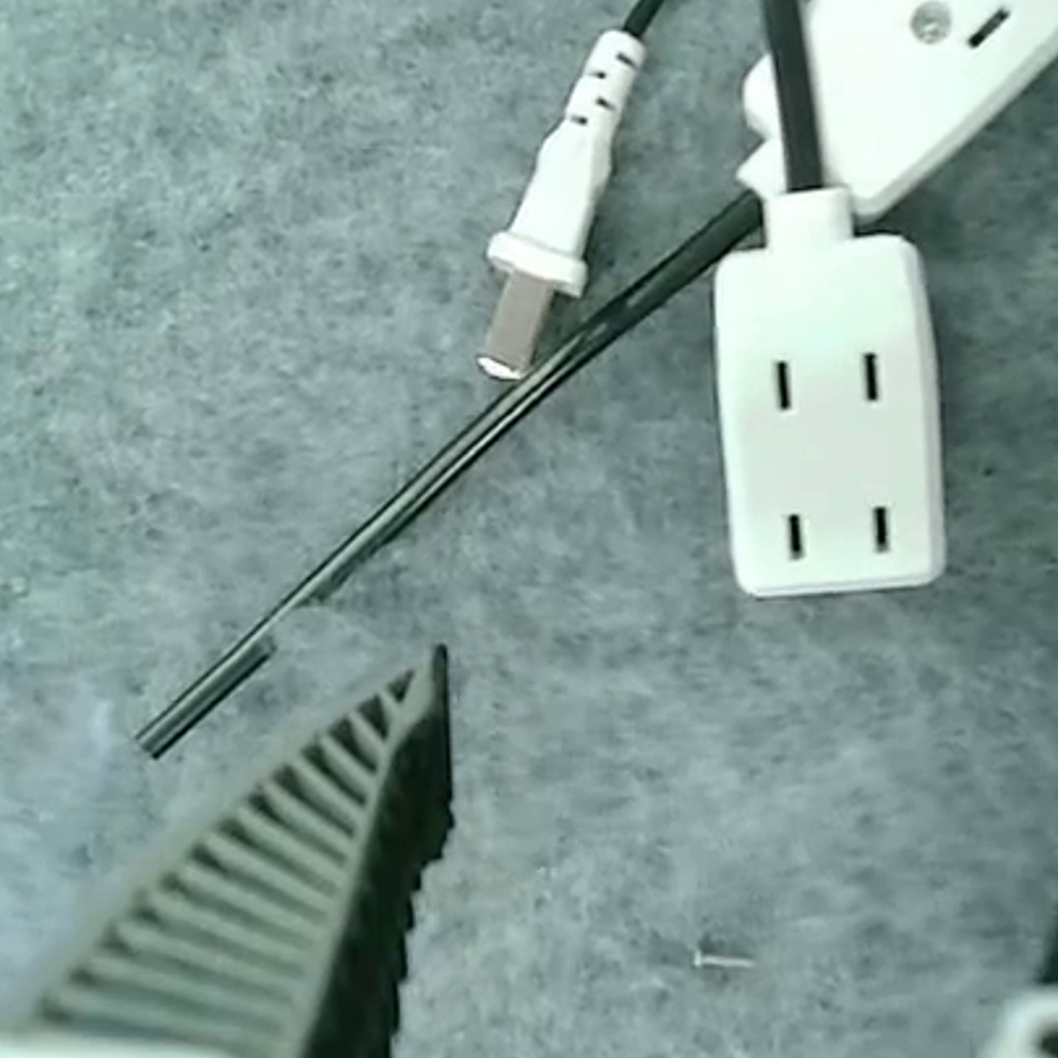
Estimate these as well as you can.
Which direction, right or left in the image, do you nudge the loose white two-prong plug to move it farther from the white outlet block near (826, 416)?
left

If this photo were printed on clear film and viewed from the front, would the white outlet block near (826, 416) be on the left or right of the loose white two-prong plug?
right

